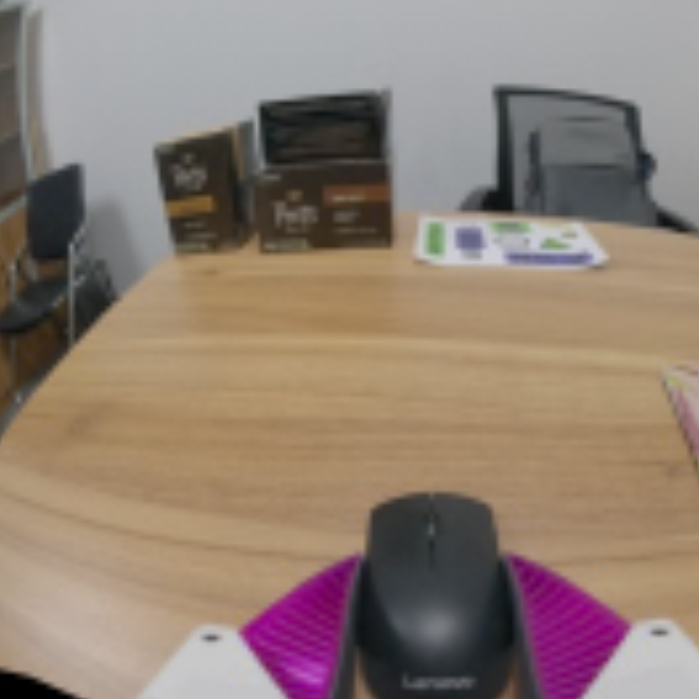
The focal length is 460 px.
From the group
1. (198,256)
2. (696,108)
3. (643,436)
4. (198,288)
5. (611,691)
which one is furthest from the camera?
(696,108)

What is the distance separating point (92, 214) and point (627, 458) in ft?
7.655

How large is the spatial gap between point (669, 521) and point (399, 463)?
5.92 inches

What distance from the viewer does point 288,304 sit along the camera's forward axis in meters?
0.408

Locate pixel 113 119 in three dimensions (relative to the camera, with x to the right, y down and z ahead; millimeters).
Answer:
(-1097, -1020, 1644)

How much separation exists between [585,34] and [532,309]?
1.433 m

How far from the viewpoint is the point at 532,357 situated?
307 mm

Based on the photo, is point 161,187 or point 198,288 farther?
point 161,187

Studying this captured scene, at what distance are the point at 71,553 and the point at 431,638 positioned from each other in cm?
21.6

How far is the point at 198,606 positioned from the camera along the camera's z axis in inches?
7.33

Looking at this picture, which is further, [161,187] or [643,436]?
[161,187]

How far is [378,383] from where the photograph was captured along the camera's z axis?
0.994 feet

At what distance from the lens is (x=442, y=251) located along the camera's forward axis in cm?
46.6

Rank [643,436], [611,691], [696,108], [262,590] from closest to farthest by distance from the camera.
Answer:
1. [611,691]
2. [262,590]
3. [643,436]
4. [696,108]

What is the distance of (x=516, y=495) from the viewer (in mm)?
217

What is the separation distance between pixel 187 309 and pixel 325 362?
0.177m

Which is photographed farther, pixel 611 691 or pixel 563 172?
pixel 563 172

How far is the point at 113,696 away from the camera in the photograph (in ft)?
0.472

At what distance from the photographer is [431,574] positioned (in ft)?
0.450

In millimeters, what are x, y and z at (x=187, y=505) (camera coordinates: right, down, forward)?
(-94, 83, 238)

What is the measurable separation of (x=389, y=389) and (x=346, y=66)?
4.942ft

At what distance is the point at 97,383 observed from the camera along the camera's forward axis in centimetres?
34.8

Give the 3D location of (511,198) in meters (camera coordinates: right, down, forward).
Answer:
(0.415, -0.414, 1.145)
